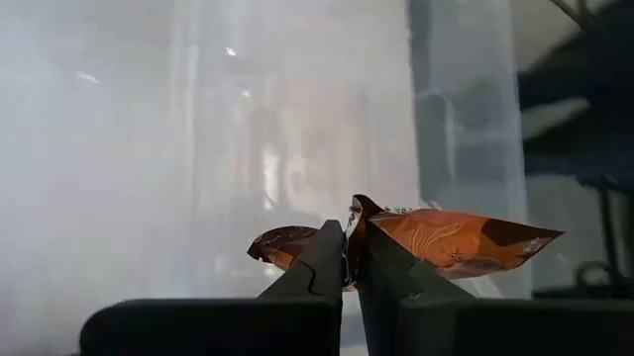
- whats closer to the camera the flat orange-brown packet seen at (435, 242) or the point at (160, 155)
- The flat orange-brown packet seen at (435, 242), it seems.
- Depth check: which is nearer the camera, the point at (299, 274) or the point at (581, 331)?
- Looks like the point at (581, 331).
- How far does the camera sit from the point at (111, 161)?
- The point at (111, 161) sits about 10.5in away.
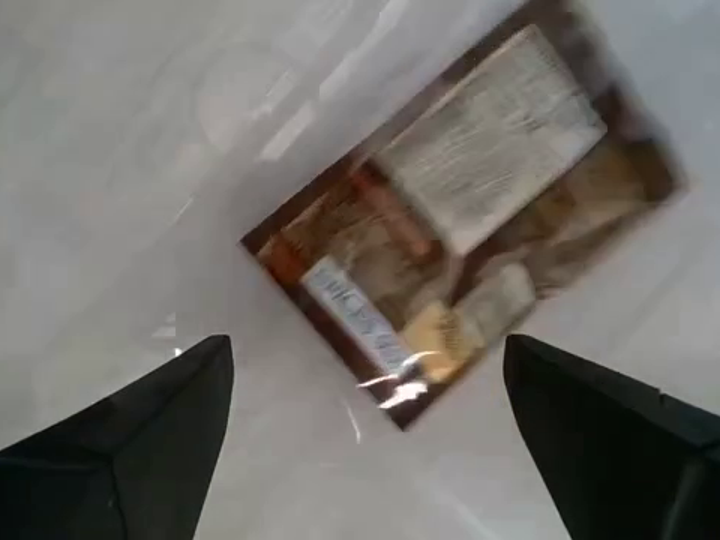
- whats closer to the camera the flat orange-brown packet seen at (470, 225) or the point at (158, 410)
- The point at (158, 410), it seems.
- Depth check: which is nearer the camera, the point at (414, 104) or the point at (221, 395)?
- Looks like the point at (221, 395).
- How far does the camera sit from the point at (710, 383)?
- The point at (710, 383) sits about 7.2in away.
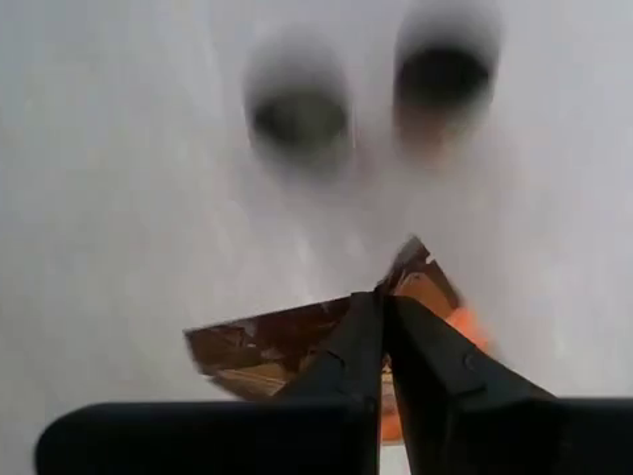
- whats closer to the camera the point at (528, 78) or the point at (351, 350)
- The point at (351, 350), it seems.
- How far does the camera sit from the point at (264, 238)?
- The point at (264, 238) sits about 11.2in away.
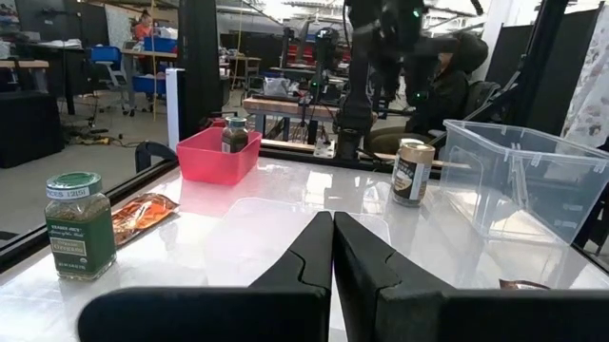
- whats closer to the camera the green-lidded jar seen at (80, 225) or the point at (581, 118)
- The green-lidded jar seen at (80, 225), it seems.
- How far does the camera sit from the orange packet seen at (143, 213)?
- The orange packet seen at (143, 213) sits about 17.4in away.
